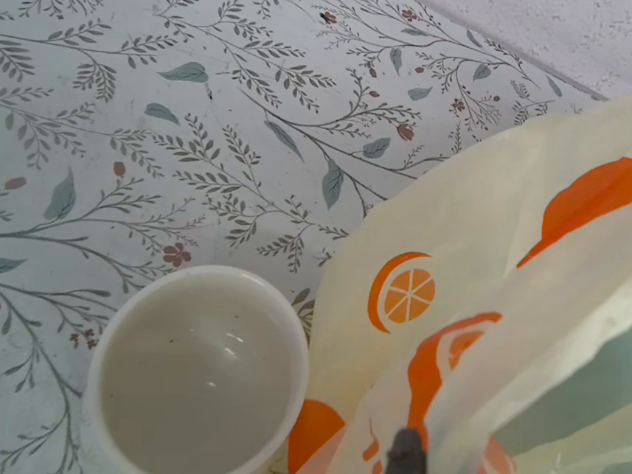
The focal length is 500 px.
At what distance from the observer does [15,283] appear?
0.997ft

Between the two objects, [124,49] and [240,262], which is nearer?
[240,262]

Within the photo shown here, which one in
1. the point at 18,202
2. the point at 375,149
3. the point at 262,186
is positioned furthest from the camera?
the point at 375,149

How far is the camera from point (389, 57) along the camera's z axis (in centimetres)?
44.7

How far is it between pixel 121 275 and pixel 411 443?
25.6 centimetres

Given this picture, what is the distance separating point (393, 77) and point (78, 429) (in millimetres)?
319

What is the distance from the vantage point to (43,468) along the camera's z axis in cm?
27.5

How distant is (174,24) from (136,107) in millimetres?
80

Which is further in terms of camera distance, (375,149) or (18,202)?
(375,149)

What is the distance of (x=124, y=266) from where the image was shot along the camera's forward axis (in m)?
0.318

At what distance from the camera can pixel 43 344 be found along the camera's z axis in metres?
0.295

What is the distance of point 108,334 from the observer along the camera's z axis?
8.49 inches

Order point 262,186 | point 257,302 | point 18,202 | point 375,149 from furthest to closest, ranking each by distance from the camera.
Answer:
point 375,149
point 262,186
point 18,202
point 257,302

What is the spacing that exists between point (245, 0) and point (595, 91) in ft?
1.351

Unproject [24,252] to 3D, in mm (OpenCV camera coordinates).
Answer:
(-146, 4, 311)

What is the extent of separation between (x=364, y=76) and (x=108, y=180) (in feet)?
0.687

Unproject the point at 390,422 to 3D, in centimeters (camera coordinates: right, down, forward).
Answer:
(1.7, 3.7, 11.2)

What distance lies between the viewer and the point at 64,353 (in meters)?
0.295

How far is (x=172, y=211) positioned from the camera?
33.7cm

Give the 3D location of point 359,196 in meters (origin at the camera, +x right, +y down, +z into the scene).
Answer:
(0.034, -0.030, 0.374)

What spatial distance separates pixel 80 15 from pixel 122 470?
0.302 meters

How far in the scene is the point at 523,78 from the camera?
1.606 feet
